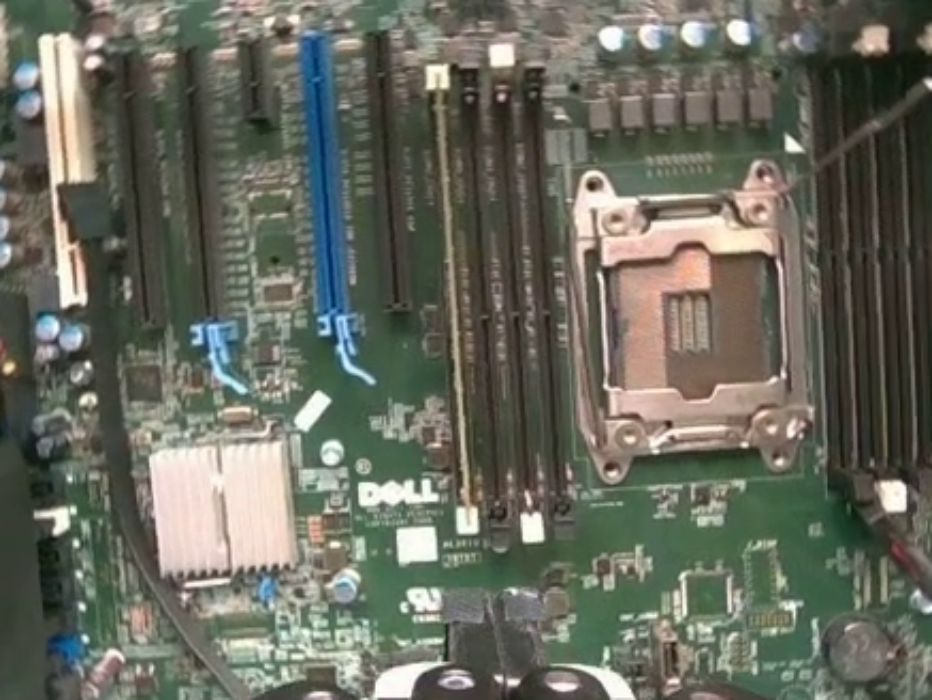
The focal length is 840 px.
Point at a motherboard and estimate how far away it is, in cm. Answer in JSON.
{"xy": [508, 293], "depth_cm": 27.7}
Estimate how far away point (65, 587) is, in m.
0.282
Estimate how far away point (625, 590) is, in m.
0.283
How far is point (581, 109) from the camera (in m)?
0.276
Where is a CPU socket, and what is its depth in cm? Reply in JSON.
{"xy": [687, 282], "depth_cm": 27.5}
